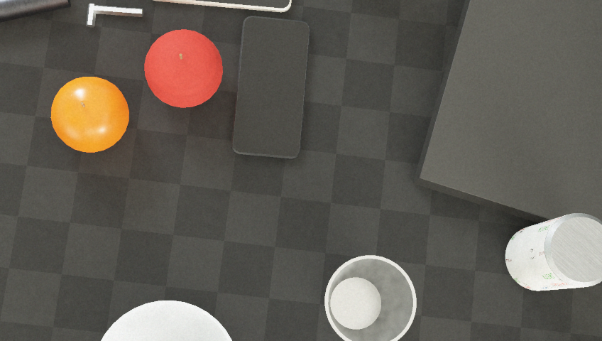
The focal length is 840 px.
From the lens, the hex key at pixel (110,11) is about 0.871 m away.
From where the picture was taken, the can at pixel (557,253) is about 0.744 m away.
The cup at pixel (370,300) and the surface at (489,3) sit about 0.330 m from each other.
